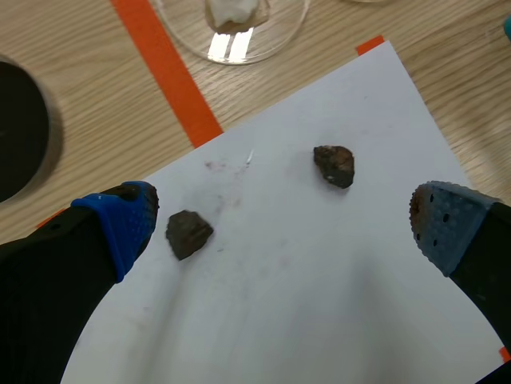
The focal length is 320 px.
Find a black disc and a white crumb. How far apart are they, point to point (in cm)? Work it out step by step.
Black disc: at (20, 136), depth ≈ 17.8 cm
White crumb: at (232, 12), depth ≈ 18.0 cm
Gap in the image plane ≈ 14.1 cm
Depth gap = 18.0 - 17.8 = 0.2 cm
Straight-line distance = √(gap in the image plane² + depth gap²) = √(14.1² + 0.2²) = 14.1 cm
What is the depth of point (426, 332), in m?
0.191
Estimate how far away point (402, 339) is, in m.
0.190
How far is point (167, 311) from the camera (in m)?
0.182
